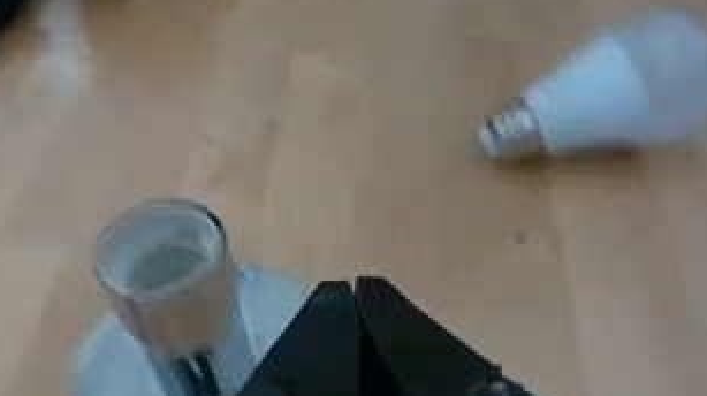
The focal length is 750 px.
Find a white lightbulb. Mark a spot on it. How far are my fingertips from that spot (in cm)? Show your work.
Where the fingertips would meet: pixel (357, 320), depth ≈ 11.0 cm
White lightbulb: pixel (636, 88), depth ≈ 31.2 cm
Forward = object depth − fingertip depth = 31.2 − 11.0 = 20.2 cm
Right of the fingertips ≈ 13.6 cm
Down from the fingertips ≈ -6.2 cm
Total distance = √(forward² + right² + down²) = √(20.2² + 13.6² + (-6.2)²) = 25.1 cm
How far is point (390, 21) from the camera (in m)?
0.446
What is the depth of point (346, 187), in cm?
34.4
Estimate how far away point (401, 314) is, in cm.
9.2
